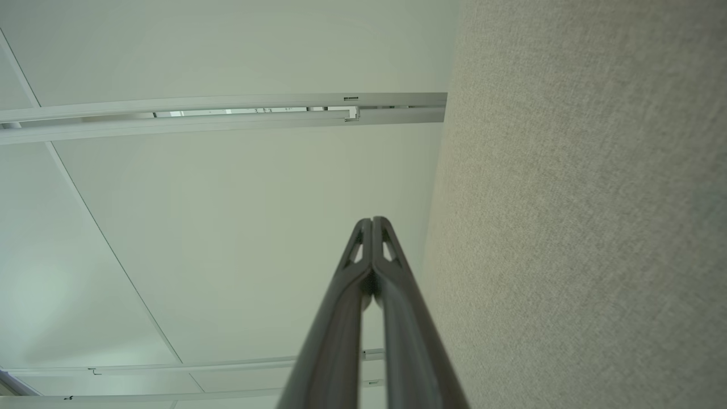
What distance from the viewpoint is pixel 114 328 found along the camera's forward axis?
2.983 feet

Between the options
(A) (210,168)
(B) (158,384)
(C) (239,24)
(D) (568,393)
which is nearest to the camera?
(D) (568,393)

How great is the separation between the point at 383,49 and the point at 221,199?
549 millimetres

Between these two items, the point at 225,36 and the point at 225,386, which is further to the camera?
the point at 225,386

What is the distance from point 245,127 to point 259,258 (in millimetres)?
387

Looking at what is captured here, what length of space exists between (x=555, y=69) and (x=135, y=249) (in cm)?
100.3

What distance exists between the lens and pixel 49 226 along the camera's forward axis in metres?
0.724

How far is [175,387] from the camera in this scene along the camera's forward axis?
108.0 cm

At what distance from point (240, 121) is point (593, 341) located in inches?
27.56

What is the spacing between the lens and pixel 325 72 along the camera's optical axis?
64.6 cm

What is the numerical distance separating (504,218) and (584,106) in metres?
0.101

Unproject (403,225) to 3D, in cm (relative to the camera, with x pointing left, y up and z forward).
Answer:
(-12.6, -6.7, 83.9)

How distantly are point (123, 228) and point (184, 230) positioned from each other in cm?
16.4

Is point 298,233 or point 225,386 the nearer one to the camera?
point 298,233

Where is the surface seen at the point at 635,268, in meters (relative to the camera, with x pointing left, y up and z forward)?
(-0.124, -0.030, 0.121)

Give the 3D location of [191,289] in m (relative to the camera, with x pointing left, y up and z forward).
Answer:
(0.532, -0.268, 0.863)

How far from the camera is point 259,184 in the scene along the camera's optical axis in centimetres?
72.8

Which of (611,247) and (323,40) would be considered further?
(323,40)

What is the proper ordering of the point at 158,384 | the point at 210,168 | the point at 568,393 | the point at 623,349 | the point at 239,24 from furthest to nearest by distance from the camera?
1. the point at 158,384
2. the point at 210,168
3. the point at 239,24
4. the point at 568,393
5. the point at 623,349

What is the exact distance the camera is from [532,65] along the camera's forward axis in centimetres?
18.6

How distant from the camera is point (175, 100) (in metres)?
0.623

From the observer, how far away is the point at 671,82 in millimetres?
103

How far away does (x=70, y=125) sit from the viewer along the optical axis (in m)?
0.619
